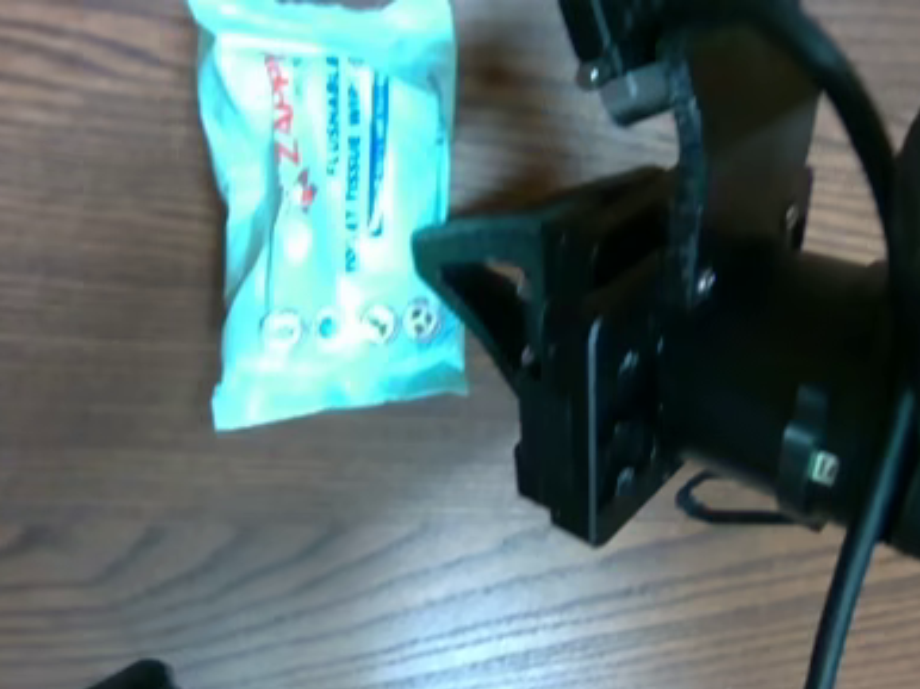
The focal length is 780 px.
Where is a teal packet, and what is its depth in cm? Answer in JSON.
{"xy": [327, 75], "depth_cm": 21.9}
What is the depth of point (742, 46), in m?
0.143
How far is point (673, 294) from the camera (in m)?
0.162
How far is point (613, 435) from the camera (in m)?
0.164
